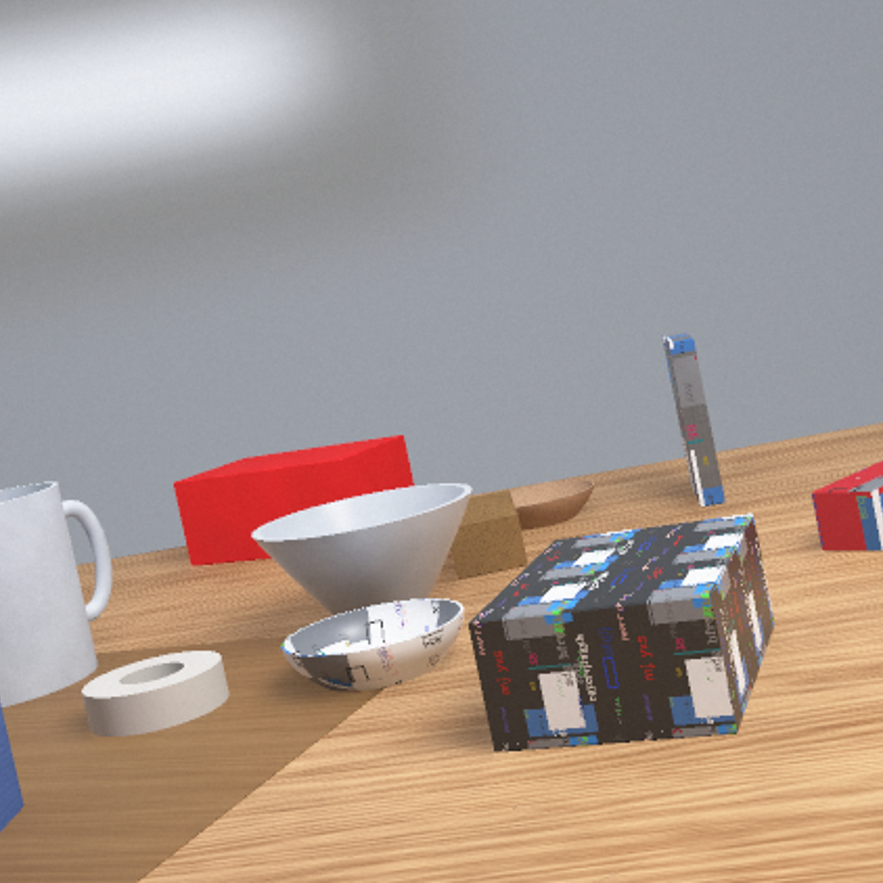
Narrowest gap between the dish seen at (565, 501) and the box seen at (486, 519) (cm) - 0.6 centimetres
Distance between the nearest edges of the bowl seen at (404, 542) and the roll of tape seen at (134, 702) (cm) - 6.8 centimetres
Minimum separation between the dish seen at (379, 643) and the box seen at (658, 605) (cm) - 5.0 centimetres
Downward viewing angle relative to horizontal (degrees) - 6°
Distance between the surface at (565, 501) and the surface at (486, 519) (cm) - 11.9 centimetres
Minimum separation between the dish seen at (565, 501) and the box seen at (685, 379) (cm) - 6.5 centimetres
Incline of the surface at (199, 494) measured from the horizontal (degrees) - 90°
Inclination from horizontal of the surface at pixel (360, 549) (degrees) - 59°
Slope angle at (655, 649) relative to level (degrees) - 90°
